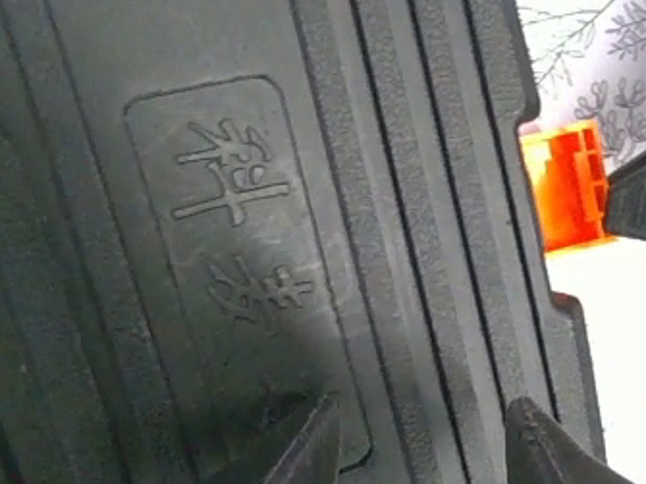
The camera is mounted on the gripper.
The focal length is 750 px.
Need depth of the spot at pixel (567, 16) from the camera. 23.6 centimetres
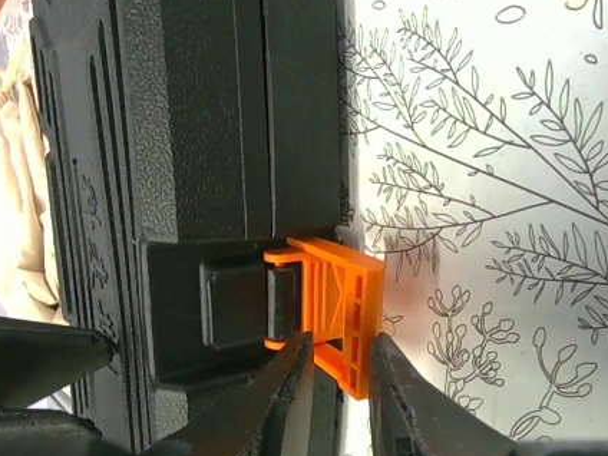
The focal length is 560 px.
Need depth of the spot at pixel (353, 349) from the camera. 14.7 centimetres
